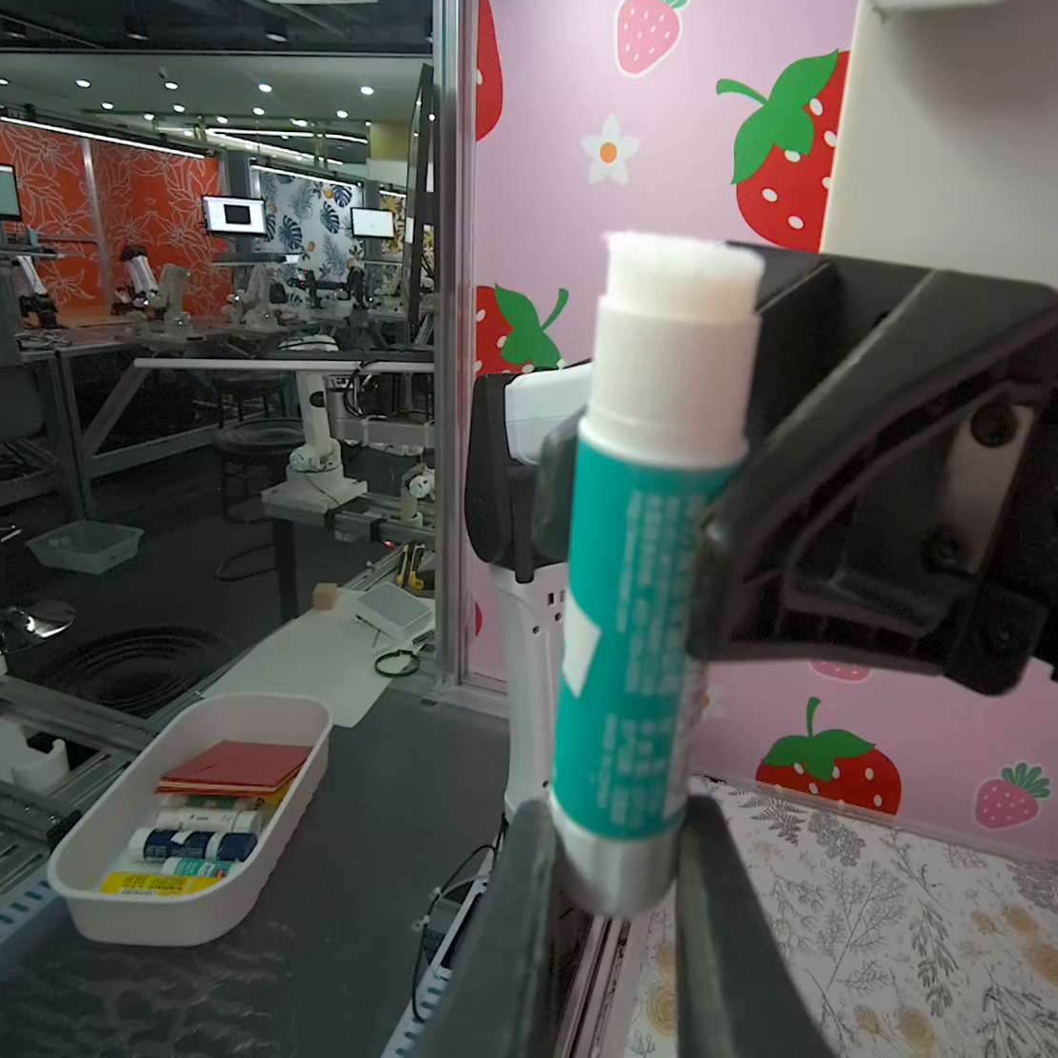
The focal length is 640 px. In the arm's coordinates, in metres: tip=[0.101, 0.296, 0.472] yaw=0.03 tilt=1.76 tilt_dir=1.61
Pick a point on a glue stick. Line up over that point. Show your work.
Glue stick: at (650, 560)
Spot straight below the gripper: below the picture
Error right in the picture ≈ 0.000 m
Error up in the picture ≈ -0.008 m, after correcting for the viewing angle (in raw pixels, the point is above the landing spot)
Picture right, in the arm's axes = (cos(yaw), sin(yaw)) = (cos(0.03), sin(0.03)) = (1.000, 0.030)
Picture up, in the arm's axes = (-sin(yaw), cos(yaw)) = (-0.030, 1.000)
Move = error right · picture right + error up · picture up = 0.000 · (1.000, 0.030) + (-0.008) · (-0.030, 1.000) = (0.000, -0.008) m
Goal = tip + move = (0.101, 0.296) + (0.000, -0.008) = (0.101, 0.288) m
Distance to move = √(0.000² + (-0.008)²) = 0.008 m
Lined up to begin with (within 0.02 m)? 0.008 < 0.02, so yes
